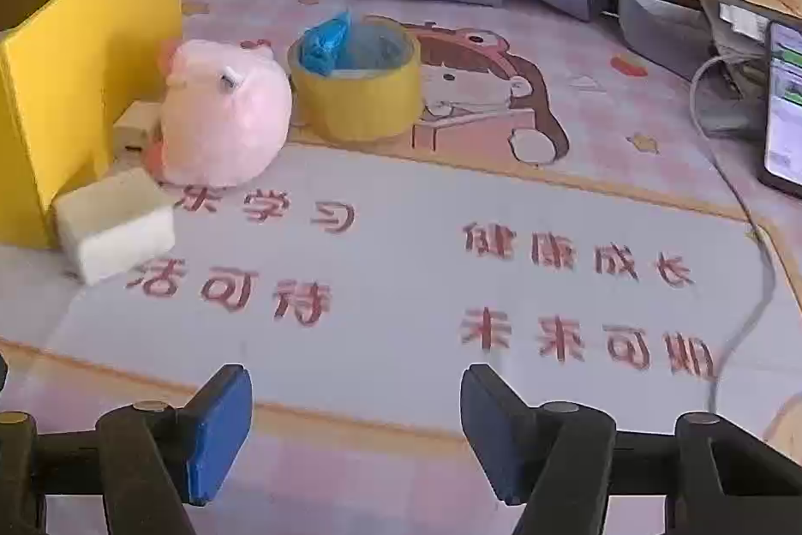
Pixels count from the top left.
[request] Which object lies further away from the lens, the phone at (799, 164) or the small beige cube at (114, 222)?
(a) the small beige cube (b) the phone
[reply] b
[request] From where this photo was taken, how far away is the pink plush?
(a) 16 cm (b) 31 cm
[reply] b
[request] Can I get the width of the pink plush?
(a) 3 cm (b) 7 cm (c) 1 cm
[reply] b
